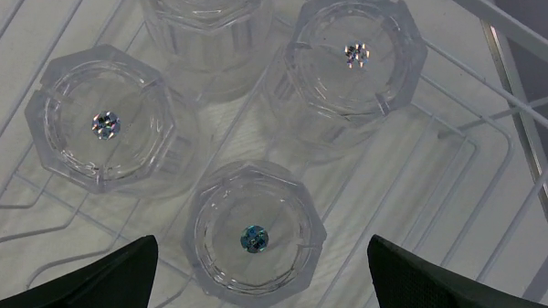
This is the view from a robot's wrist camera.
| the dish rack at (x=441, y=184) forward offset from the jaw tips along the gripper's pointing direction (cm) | 10.2 |
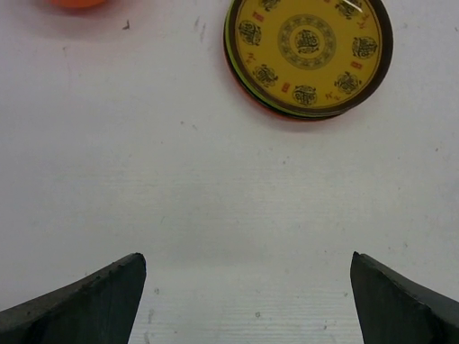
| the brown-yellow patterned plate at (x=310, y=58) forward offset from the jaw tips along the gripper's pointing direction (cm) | 24.8 |
